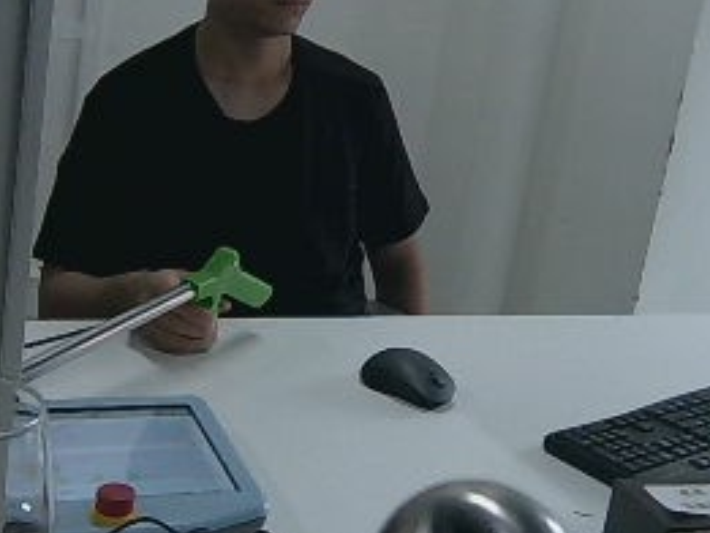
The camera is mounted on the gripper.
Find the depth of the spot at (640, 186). Approx. 2.46 metres.
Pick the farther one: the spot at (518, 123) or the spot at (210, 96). The spot at (518, 123).
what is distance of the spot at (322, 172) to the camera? Approx. 1.77 metres.
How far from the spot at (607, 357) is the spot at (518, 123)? Approx. 1.28 metres.
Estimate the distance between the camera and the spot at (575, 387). Approx. 1.45 metres.
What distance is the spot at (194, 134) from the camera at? Approx. 1.70 metres.
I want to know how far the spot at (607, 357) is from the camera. Approx. 1.56 metres.
